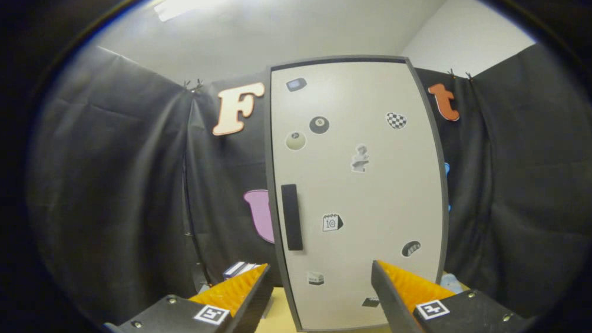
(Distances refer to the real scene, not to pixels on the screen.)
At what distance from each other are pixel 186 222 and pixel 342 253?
0.912 metres

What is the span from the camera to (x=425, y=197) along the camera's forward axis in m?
0.319

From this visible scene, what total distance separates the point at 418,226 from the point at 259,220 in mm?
728

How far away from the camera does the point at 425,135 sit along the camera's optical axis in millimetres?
332

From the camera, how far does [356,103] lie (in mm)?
373

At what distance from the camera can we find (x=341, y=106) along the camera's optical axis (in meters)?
0.380

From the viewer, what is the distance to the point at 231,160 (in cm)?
93.6

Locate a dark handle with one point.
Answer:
(291,217)

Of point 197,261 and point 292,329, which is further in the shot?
point 197,261

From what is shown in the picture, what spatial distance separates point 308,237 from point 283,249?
0.065 metres

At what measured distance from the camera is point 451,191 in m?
0.739

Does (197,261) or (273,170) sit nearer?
(273,170)

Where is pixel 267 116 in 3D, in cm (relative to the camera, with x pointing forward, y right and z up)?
(41.3, -6.4, 12.8)

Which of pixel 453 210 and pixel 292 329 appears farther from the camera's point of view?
pixel 453 210

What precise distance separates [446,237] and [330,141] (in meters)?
0.345

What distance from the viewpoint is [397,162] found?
34.1 centimetres

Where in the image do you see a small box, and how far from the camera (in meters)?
(239,266), 0.622 meters

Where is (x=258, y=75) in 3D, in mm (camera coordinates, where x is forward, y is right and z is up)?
(971, -228, 596)

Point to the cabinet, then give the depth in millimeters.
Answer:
(356, 195), 352 millimeters

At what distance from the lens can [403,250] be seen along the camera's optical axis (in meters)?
0.316
